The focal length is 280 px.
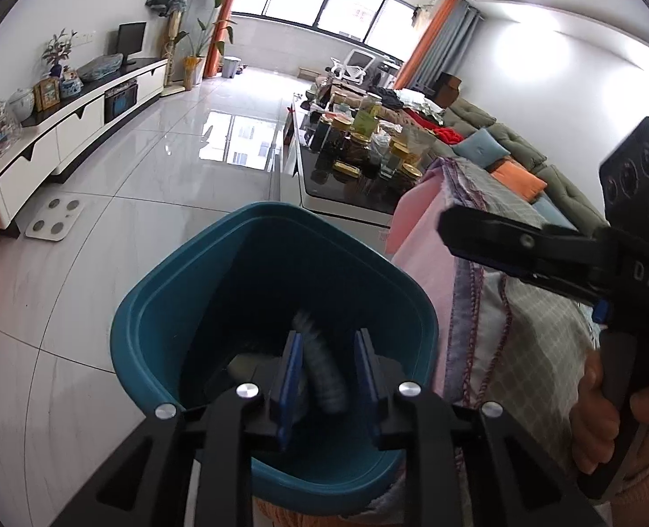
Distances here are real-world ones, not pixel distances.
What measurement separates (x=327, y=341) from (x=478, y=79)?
3594 millimetres

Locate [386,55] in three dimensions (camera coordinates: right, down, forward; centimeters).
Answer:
(101.3, -352.0, 358.6)

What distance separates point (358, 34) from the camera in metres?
3.332

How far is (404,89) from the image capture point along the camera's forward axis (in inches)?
100.37

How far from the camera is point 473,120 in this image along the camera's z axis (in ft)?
7.028

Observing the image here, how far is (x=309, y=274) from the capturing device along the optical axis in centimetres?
25.9

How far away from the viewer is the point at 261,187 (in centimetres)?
139.9

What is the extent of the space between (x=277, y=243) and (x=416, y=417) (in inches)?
8.01

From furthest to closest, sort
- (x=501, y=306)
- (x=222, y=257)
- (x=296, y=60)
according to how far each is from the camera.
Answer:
(x=296, y=60) → (x=222, y=257) → (x=501, y=306)

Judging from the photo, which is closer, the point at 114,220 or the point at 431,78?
the point at 114,220

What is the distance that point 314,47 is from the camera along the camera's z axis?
3402mm

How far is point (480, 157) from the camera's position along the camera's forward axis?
5.975ft

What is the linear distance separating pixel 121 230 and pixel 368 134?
3.575 feet

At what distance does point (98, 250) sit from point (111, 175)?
21.68 inches

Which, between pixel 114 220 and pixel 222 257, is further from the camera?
pixel 114 220

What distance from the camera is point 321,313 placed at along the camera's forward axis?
271mm

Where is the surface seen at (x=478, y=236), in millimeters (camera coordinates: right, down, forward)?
(64, -11, 101)
